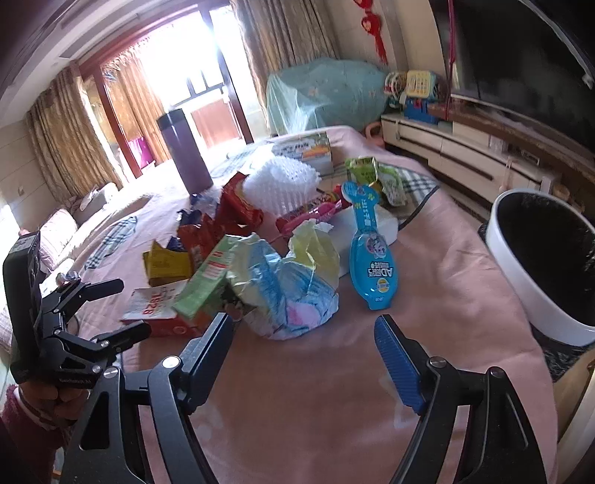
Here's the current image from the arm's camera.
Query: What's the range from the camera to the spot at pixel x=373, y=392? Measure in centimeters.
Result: 11.7 centimeters
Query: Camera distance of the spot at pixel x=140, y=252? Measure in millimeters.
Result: 325 millimeters
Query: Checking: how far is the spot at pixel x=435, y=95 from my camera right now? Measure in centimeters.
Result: 92.7 centimeters
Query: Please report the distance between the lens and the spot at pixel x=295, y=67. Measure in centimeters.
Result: 160.5 centimeters
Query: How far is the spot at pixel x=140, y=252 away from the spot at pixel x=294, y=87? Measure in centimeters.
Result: 173.8 centimeters
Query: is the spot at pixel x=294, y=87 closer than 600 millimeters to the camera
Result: no
